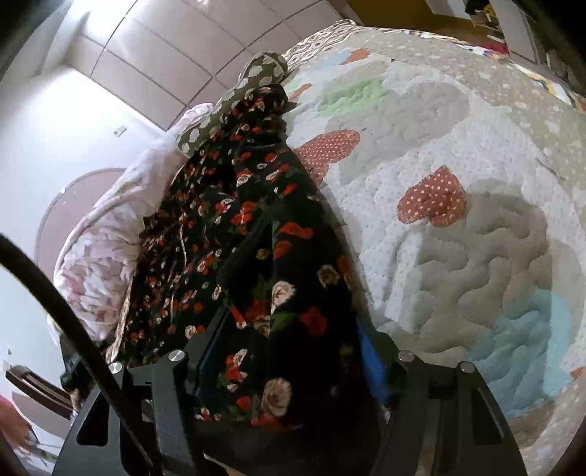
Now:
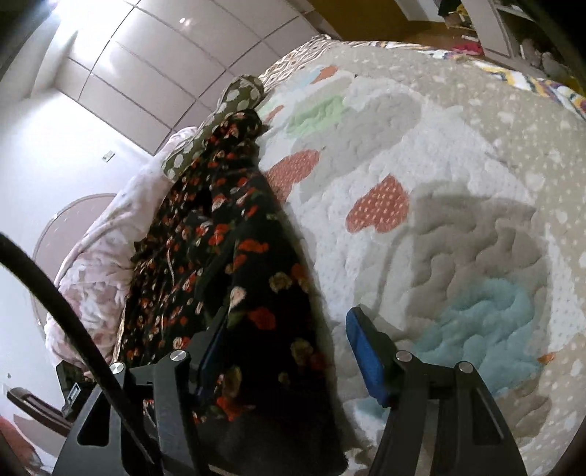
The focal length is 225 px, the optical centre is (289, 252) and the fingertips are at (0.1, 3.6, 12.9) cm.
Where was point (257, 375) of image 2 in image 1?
[305, 388]
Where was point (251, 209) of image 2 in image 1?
[286, 187]
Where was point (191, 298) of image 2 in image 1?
[207, 282]
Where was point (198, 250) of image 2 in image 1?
[218, 229]
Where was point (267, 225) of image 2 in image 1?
[308, 207]
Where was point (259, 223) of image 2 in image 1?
[300, 204]
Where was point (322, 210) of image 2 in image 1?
[367, 195]
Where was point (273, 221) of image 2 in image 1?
[315, 202]
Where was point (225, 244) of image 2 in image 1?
[256, 224]
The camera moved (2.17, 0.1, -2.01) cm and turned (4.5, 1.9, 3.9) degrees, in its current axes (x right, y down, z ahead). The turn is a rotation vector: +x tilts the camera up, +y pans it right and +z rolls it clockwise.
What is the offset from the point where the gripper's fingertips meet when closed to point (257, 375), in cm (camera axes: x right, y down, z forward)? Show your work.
Match in image 1: (305, 388)
Lens distortion: too large to triangulate
Depth ≈ 9.0 cm
Right of the camera ≈ -1.4 cm
Down from the camera ≈ 5.5 cm
Offset = (right, down, depth) − fingertips = (-1.4, 5.5, 9.0) − (0.1, 3.6, 12.9) = (-1.5, 1.9, -3.9) cm
If I closed now, would that point be between the fingertips? maybe
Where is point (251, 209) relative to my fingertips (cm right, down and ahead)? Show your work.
Match in image 1: (286, 187)
Lens distortion: small
With the camera's turn undone = (286, 187) rotated by (-4.5, -1.9, -3.9) degrees = (275, 206)
Shift in x = 275 − 251 = 24 px
Pixels from centre = 275 − 289 = -14 px
Depth = (focal length × move right − pixels from centre × move ahead) / shift = (225 × 2.17 − (-14) × (-2.01)) / 24 = (488.25 − 28.14) / 24 = 460.11 / 24 = 19.2 cm
Right of the camera = (x − centre x) × depth / focal length = (251 − 289) × 19.2 / 225 = -3.2 cm
Down from the camera = (y − centre y) × depth / focal length = (209 − 252) × 19.2 / 225 = -3.7 cm
Offset = (right, down, depth) − fingertips = (-3.2, -3.7, 19.2) − (0.1, 3.6, 12.9) = (-3.3, -7.3, 6.3) cm
If I closed now, would that point be between the fingertips? no
